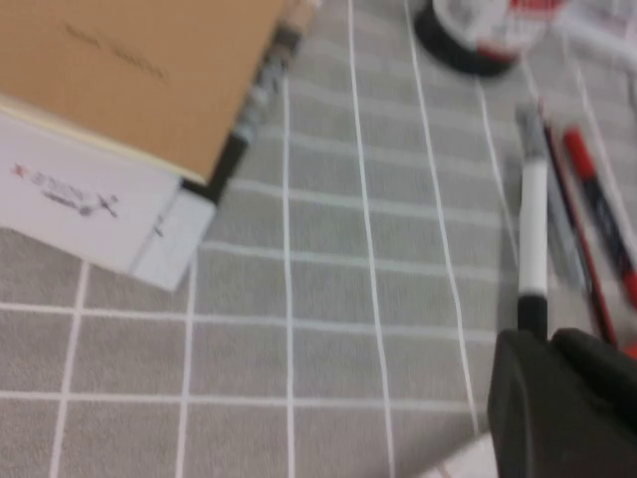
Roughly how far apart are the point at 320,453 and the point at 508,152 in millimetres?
242

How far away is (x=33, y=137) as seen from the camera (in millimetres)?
296

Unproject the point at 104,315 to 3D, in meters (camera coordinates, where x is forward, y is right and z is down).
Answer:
(0.271, -0.093, 0.030)

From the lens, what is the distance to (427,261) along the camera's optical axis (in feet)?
1.12

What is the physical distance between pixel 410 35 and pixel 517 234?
16.6 cm

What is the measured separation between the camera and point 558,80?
1.519ft

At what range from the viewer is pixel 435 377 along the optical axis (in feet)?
1.01

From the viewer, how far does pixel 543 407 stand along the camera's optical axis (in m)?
0.08

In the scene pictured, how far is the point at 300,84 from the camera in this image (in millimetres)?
378

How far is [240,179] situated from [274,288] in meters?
0.07

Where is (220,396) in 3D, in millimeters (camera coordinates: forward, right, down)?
(270, -41, 67)

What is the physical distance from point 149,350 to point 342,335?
3.69 inches

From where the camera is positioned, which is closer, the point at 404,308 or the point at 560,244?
the point at 404,308

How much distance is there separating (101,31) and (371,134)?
0.542 feet

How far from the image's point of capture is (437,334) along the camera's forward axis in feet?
1.05

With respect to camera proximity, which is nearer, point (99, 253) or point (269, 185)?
point (99, 253)

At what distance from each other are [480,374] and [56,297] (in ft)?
0.69

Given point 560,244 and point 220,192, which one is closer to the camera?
point 220,192

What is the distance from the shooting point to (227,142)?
336 millimetres

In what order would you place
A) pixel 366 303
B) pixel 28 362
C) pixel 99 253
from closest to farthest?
1. pixel 28 362
2. pixel 99 253
3. pixel 366 303

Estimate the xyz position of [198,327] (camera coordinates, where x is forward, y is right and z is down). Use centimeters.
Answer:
(28.2, -5.3, 3.7)

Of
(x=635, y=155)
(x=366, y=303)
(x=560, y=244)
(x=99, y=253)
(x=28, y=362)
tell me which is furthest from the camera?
(x=635, y=155)

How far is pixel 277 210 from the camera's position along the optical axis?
32.6cm
